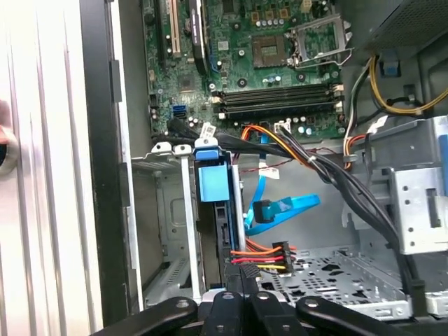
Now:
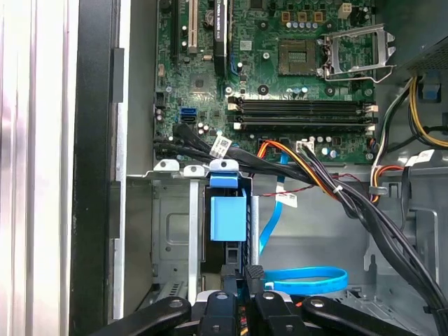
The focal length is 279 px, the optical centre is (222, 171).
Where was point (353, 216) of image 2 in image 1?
[327, 181]
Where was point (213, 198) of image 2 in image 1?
[200, 168]
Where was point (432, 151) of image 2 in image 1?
[386, 117]
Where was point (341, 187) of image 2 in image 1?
[314, 157]
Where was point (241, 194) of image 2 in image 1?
[222, 164]
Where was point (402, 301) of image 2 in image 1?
[380, 251]
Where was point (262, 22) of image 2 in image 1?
[236, 24]
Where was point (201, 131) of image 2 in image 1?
[191, 124]
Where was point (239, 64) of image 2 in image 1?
[219, 63]
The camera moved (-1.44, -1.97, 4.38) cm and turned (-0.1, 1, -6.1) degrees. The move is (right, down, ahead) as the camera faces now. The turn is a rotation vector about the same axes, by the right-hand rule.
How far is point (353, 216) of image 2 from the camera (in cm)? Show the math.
Match in image 1: (327, 181)
Lens distortion: small
Without the rotation = (327, 181) rotated by (0.1, -1, 6.1) degrees = (320, 191)
Parallax in x = 320 - 353 = -33 px
Pixels from centre = 320 - 222 = 98 px
Depth = (focal length * move right - pixels from centre * move ahead) / parallax = (279 * (-1.44) - 98 * 4.38) / (-33) = (-401.76 - 429.24) / (-33) = -831 / (-33) = 25.2 cm
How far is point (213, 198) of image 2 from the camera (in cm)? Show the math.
Match in image 1: (200, 168)
Lens distortion: small
Without the rotation = (200, 168) rotated by (0.1, -1, 6.1) degrees = (196, 165)
Parallax in y = 165 - 198 = -33 px
Pixels from centre = 165 - 171 = -6 px
Depth = (focal length * move down - pixels from centre * move ahead) / parallax = (279 * (-1.97) - (-6) * 4.38) / (-33) = (-549.63 - (-26.28)) / (-33) = -523.35 / (-33) = 15.9 cm
